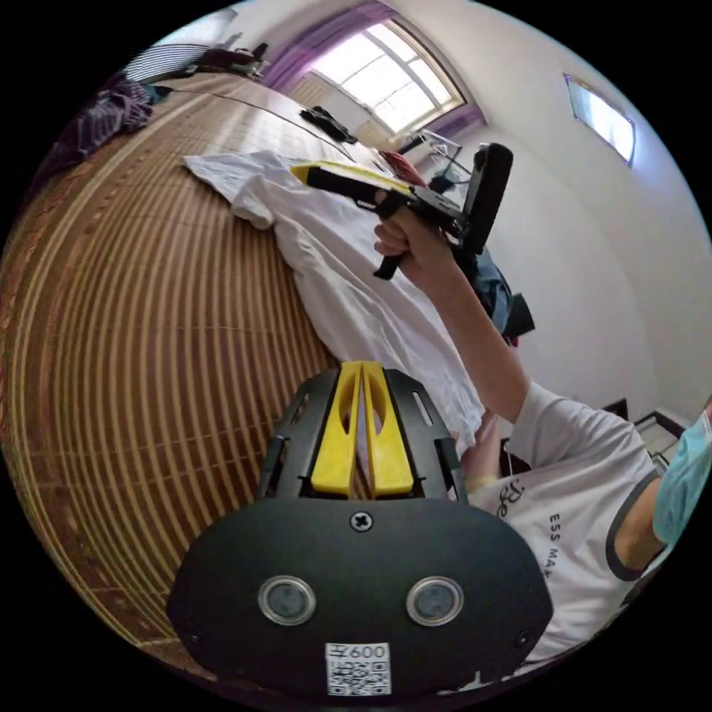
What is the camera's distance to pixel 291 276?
26.0 cm

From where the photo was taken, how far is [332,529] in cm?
4.4

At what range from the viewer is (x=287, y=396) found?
202 millimetres

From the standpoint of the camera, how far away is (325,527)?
4.4cm

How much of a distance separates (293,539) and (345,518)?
0.01m

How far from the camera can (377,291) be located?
1.156ft

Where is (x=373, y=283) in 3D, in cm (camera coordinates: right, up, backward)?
(2.1, 13.8, -34.6)

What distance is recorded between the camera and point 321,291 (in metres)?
0.27

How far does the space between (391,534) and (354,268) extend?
34.7cm

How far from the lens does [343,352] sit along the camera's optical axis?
272mm

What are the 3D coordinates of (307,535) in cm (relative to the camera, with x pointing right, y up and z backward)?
(-1.4, -4.4, -4.2)

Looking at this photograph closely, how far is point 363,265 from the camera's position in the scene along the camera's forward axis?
33.0 centimetres

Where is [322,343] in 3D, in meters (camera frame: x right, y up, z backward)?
(-0.048, 0.024, -0.256)

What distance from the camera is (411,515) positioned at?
47mm
